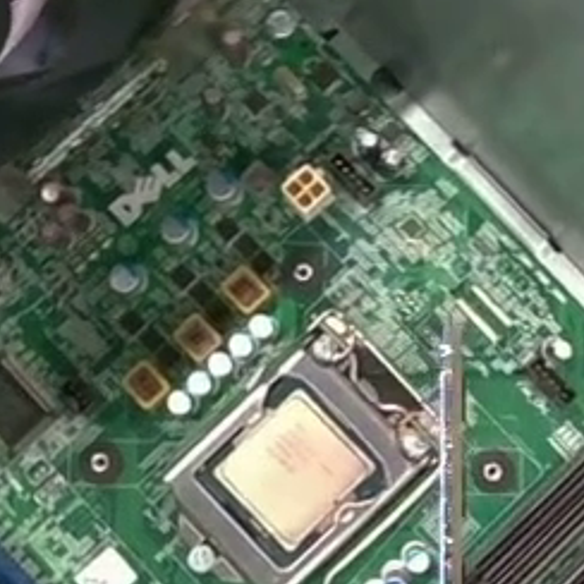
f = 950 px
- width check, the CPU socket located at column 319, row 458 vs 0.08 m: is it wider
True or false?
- false
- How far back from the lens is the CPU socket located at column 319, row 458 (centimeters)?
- 25.2 cm
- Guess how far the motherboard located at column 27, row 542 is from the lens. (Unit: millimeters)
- 254 mm
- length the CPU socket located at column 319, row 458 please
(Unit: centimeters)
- 6.6 cm
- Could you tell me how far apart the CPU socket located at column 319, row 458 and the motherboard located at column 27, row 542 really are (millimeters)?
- 82 mm
